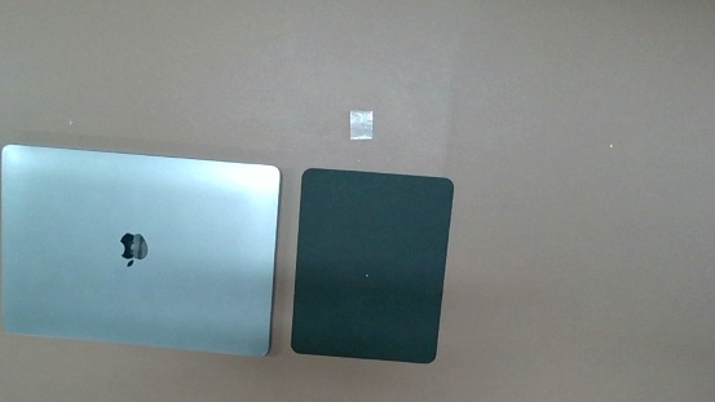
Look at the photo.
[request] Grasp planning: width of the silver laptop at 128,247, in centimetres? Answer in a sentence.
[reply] The real width of the silver laptop at 128,247 is roughly 20.7 centimetres.
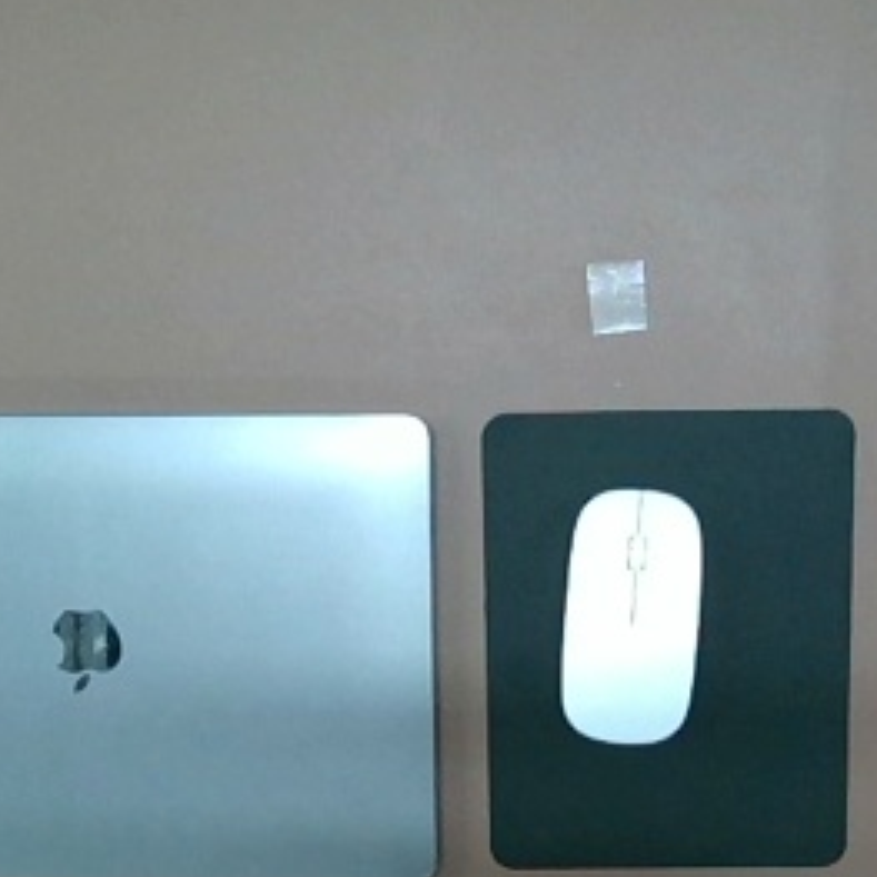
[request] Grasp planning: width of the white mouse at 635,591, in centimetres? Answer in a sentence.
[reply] The real width of the white mouse at 635,591 is roughly 6.0 centimetres.
